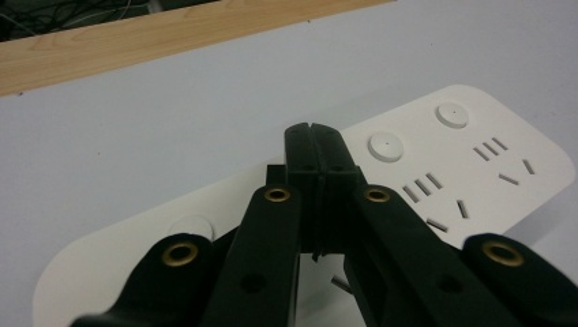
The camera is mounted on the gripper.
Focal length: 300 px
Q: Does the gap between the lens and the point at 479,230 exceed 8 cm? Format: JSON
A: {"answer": true}
